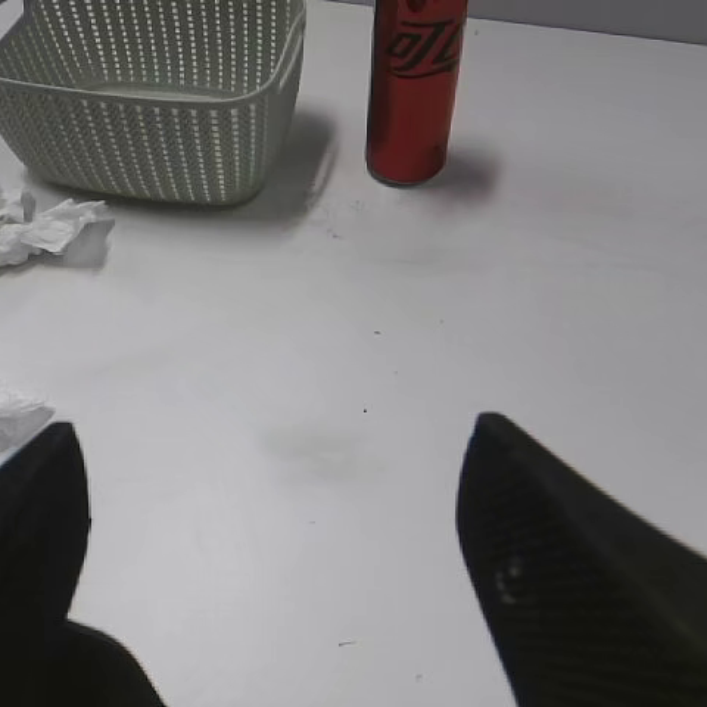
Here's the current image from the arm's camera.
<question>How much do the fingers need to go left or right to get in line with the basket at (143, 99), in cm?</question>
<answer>6.5 left</answer>
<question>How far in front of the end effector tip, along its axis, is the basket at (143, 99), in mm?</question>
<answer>306</answer>
